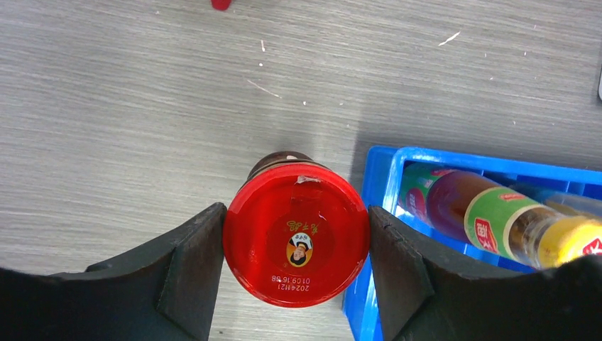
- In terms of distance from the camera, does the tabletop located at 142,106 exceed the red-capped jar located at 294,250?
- yes
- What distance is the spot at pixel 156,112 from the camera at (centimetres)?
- ~30 centimetres
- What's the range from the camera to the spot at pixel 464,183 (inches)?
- ~8 inches
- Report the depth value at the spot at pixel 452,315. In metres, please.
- ~0.06 metres
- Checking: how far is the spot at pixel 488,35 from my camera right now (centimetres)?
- ~31 centimetres
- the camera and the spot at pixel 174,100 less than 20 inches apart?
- yes
